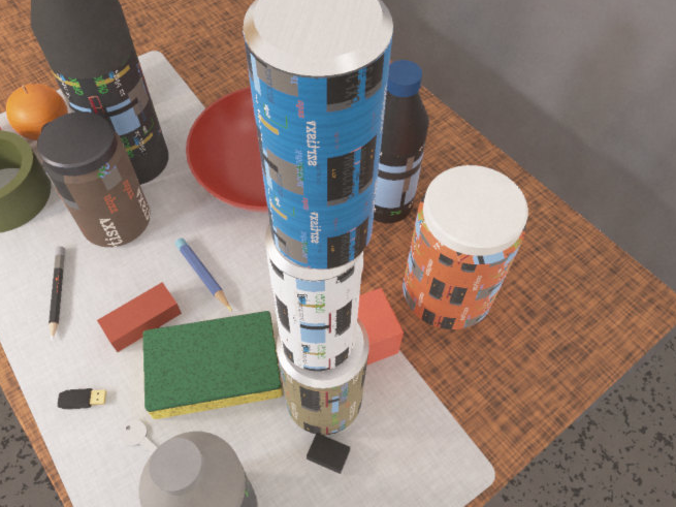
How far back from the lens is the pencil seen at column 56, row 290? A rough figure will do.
Depth: 0.59 m.
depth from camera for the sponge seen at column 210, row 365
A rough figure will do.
That's 0.53 m.
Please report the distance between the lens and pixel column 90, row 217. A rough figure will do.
Pixel column 90, row 217 sits about 0.58 m away.
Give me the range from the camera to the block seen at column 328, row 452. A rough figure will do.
The camera is 0.51 m from the block seen at column 328, row 452.
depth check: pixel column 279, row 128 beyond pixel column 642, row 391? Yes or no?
no
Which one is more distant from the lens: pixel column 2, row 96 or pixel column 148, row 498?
Looks like pixel column 2, row 96.
